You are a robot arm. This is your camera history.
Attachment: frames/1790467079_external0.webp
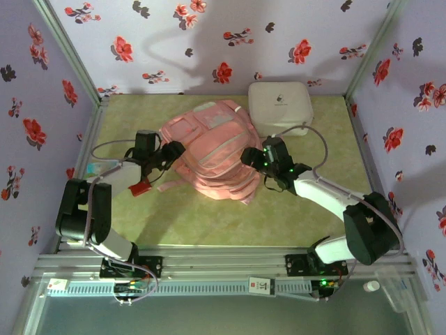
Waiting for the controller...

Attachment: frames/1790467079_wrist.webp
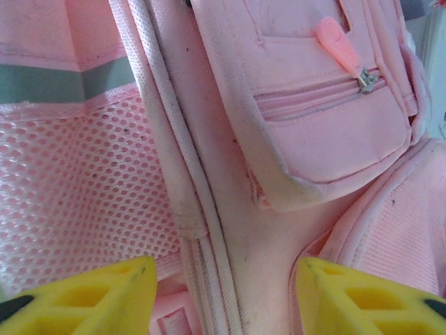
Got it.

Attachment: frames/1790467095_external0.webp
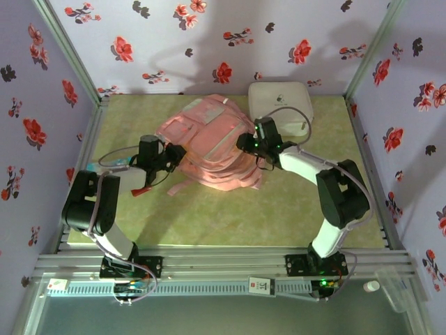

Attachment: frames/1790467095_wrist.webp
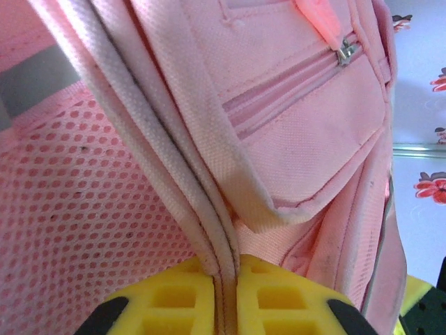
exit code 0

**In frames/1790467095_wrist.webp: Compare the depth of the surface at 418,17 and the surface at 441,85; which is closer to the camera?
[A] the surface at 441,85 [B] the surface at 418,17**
[B]

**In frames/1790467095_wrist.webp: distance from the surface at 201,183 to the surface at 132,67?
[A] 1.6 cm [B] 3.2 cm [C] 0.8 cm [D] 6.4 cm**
[B]

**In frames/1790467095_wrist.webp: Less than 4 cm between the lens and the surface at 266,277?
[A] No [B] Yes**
[A]

